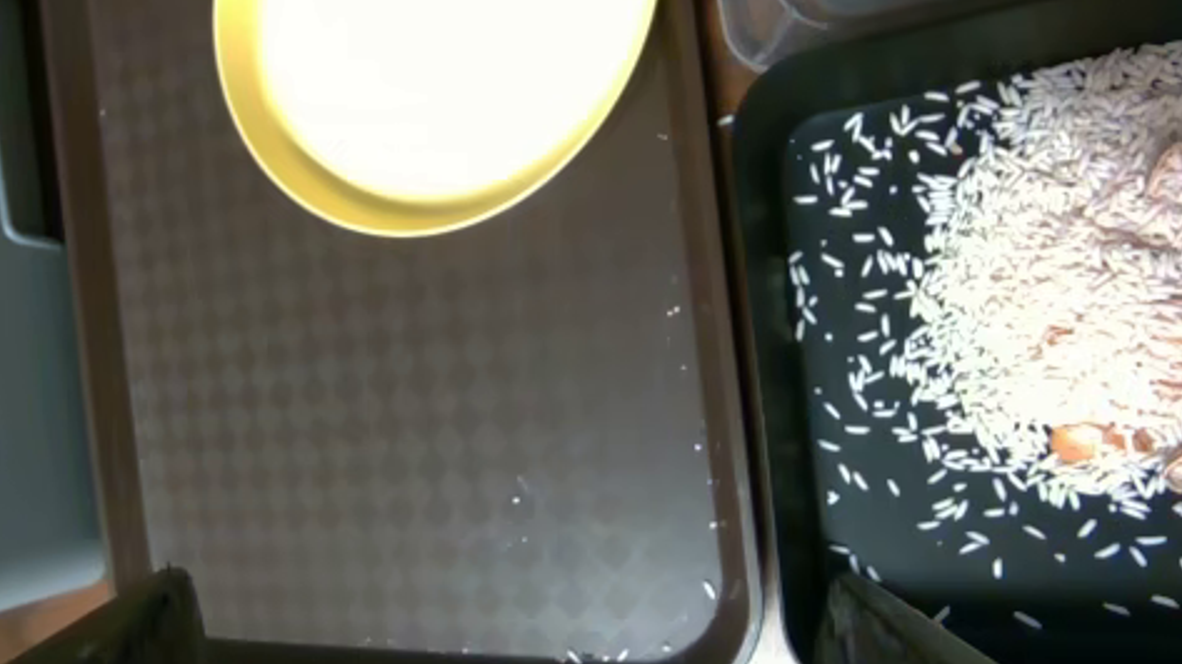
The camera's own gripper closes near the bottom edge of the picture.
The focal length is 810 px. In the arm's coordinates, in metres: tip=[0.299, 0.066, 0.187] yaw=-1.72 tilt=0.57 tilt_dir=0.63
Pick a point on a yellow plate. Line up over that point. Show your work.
Yellow plate: at (433, 23)
Spot straight below the gripper: (737, 435)
Gap right in the picture ≈ -0.114 m
Gap up in the picture ≈ 0.151 m
Picture right, in the arm's axes = (cos(yaw), sin(yaw)) = (cos(-1.72), sin(-1.72)) = (-0.149, -0.989)
Picture up, in the arm's axes = (-sin(yaw), cos(yaw)) = (0.989, -0.149)
Move = gap right × picture right + gap up × picture up = -0.114 × (-0.149, -0.989) + 0.151 × (0.989, -0.149) = (0.166, 0.090) m
New position = tip + move = (0.299, 0.066) + (0.166, 0.090) = (0.465, 0.156) m
Distance to move = √(0.166² + 0.090²) = 0.189 m
Already lined up (within 0.02 m)? 0.189 ≥ 0.02, so no
